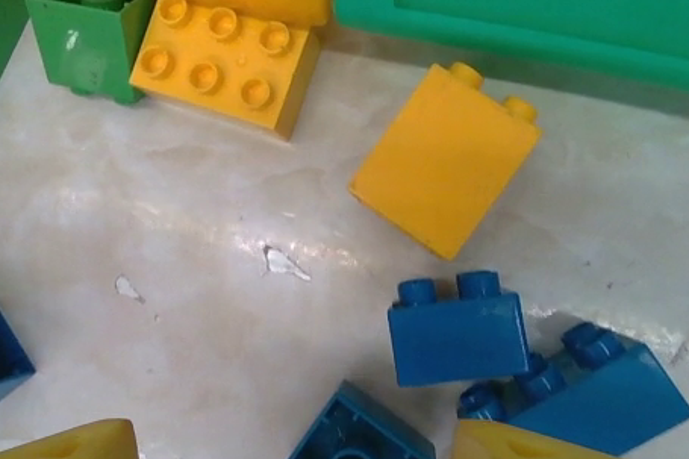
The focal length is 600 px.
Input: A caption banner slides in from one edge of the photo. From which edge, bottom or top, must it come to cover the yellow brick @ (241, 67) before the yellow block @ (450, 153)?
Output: top
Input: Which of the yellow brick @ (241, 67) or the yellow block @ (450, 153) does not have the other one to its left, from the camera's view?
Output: the yellow brick
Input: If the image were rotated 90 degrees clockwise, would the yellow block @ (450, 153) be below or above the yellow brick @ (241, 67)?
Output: below
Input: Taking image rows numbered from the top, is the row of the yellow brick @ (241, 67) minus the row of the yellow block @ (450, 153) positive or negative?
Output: negative
